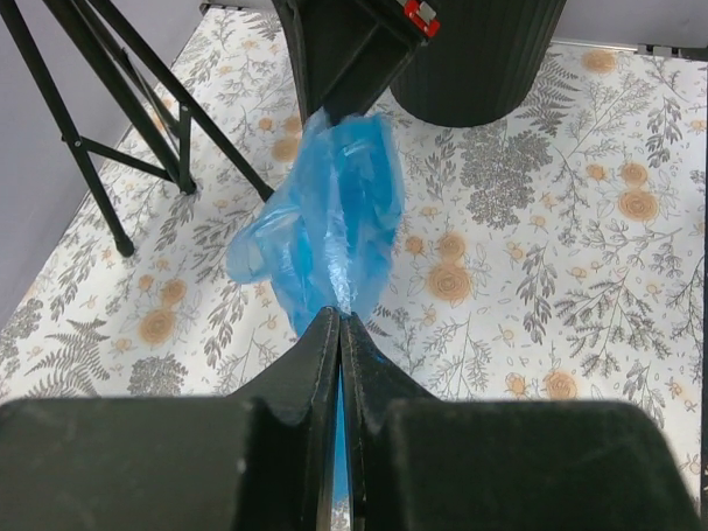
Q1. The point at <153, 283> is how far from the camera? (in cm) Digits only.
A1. 51.2

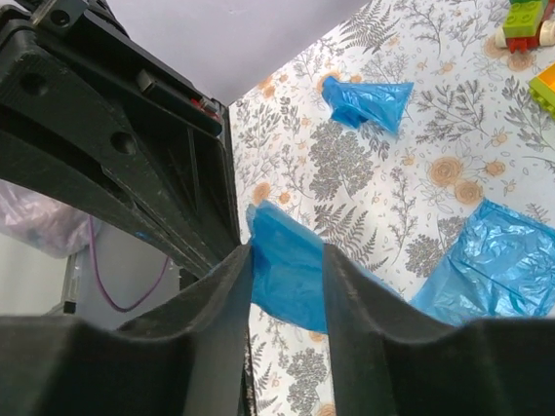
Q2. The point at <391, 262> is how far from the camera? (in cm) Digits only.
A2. 46.2

